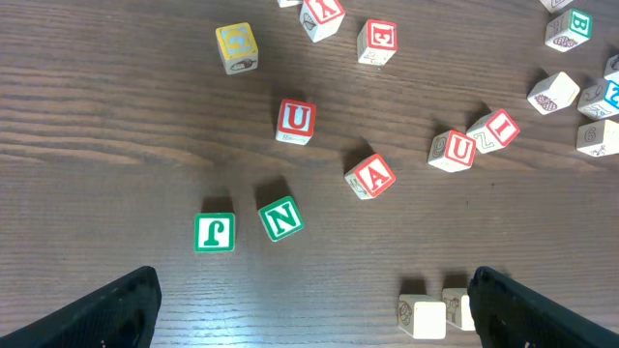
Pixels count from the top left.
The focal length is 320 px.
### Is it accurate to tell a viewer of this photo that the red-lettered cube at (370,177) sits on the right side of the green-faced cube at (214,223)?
Yes

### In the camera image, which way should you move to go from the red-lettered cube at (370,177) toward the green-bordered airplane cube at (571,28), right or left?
Right

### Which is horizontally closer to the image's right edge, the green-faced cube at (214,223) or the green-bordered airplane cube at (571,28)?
The green-bordered airplane cube

